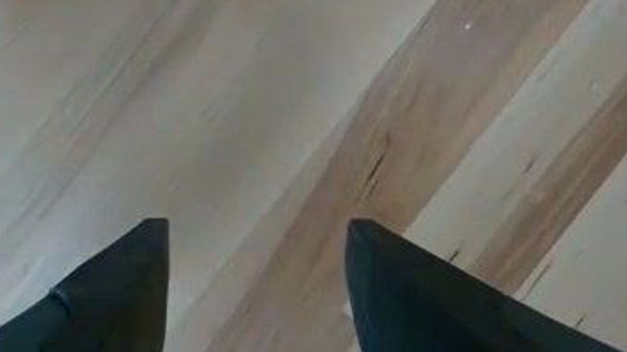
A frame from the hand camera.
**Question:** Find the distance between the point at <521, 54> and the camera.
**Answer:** approximately 233 mm

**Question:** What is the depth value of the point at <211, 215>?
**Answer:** approximately 221 mm

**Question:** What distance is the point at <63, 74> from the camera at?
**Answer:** approximately 216 mm

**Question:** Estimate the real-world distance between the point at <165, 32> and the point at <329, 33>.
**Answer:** approximately 62 mm

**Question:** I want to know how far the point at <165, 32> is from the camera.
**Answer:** approximately 220 mm

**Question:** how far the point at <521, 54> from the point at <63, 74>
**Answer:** approximately 173 mm

